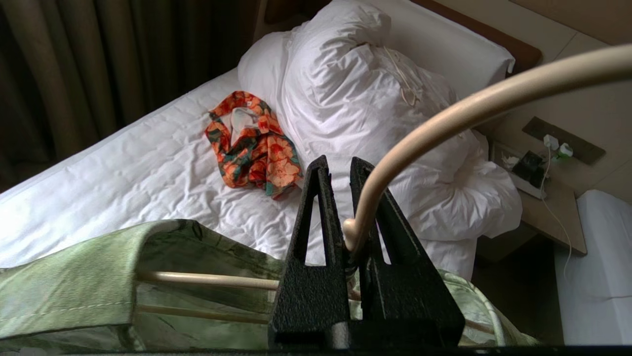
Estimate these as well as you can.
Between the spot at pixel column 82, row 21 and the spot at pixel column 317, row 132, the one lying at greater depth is the spot at pixel column 82, row 21.
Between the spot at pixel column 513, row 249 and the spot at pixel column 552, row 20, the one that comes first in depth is the spot at pixel column 552, row 20.
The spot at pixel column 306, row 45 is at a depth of 3 ft.
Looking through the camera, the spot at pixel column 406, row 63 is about 3 ft away.
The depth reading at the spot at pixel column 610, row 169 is 5 ft.
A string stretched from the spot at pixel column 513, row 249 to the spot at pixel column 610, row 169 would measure 2 ft.
